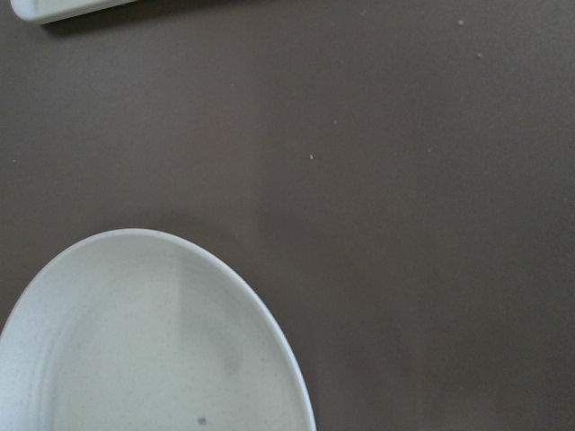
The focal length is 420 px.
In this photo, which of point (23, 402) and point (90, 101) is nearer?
point (23, 402)

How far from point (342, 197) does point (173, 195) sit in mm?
99

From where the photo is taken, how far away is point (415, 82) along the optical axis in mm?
192

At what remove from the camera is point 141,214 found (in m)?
0.243

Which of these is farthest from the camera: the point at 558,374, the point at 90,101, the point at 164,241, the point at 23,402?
the point at 90,101

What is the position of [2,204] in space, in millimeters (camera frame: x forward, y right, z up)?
(293, -203, 7)

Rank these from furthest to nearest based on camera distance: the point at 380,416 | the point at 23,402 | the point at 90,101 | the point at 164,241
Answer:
the point at 90,101, the point at 23,402, the point at 164,241, the point at 380,416

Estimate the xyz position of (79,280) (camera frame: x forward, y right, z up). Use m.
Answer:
(0.233, -0.117, -0.037)

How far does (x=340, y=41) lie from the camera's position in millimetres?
210

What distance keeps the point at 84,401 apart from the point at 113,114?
0.172m

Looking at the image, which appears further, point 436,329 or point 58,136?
point 58,136

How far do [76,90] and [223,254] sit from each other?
0.534 ft

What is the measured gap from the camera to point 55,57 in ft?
0.961

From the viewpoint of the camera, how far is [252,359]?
19.8 centimetres

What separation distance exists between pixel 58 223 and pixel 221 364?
148 millimetres

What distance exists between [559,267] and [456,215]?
4.2 centimetres

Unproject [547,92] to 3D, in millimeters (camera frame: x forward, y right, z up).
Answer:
(170, 107, 50)

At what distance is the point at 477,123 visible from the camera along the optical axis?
179 mm

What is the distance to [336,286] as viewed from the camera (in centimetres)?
19.3

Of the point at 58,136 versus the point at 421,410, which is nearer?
the point at 421,410

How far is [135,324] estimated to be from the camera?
22.9cm

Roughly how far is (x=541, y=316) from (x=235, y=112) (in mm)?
172

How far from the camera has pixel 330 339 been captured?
0.624 feet
